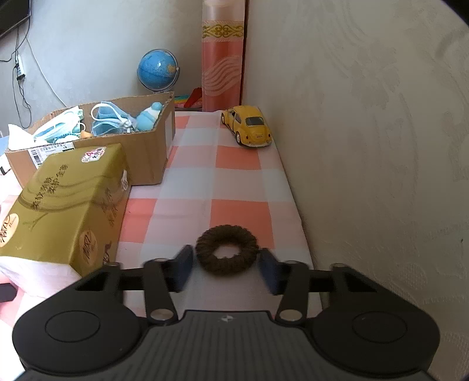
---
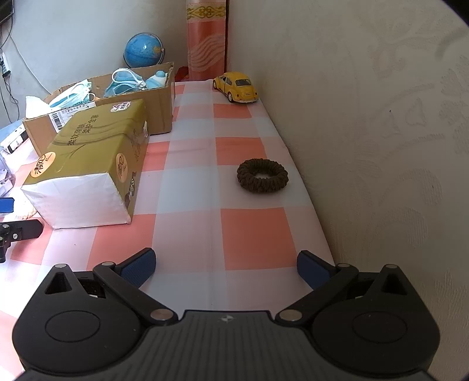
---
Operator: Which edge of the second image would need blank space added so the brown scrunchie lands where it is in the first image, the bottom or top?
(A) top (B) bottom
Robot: (A) top
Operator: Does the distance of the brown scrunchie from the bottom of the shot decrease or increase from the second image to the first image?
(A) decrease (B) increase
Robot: (A) decrease
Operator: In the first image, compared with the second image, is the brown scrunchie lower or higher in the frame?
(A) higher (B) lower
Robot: (B) lower
